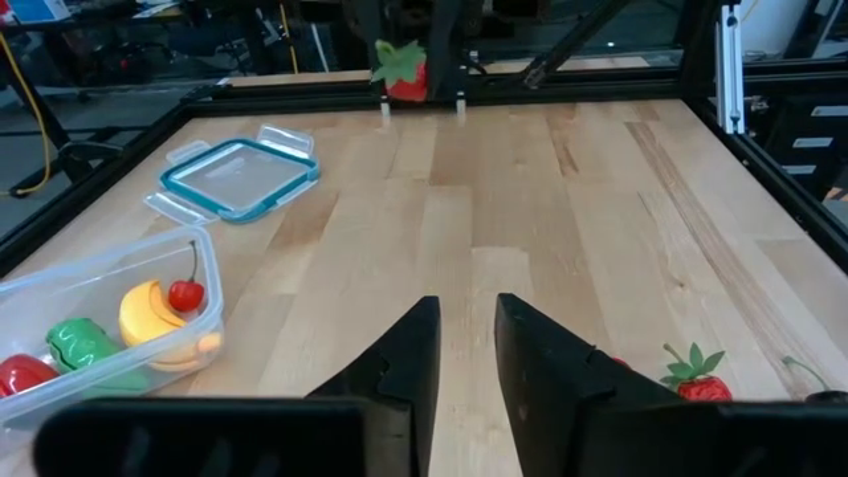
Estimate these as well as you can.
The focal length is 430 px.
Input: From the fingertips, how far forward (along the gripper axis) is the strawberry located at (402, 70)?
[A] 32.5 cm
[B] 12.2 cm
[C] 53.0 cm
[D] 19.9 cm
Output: D
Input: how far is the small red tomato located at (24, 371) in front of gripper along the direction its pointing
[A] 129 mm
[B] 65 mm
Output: A
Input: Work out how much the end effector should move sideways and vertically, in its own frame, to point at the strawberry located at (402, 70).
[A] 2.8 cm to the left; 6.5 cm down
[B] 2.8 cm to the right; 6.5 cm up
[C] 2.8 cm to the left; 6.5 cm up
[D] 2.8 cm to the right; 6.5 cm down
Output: C
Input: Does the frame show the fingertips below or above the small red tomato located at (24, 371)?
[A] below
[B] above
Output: B
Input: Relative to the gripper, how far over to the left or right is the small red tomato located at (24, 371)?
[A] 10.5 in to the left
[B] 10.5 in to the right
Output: A
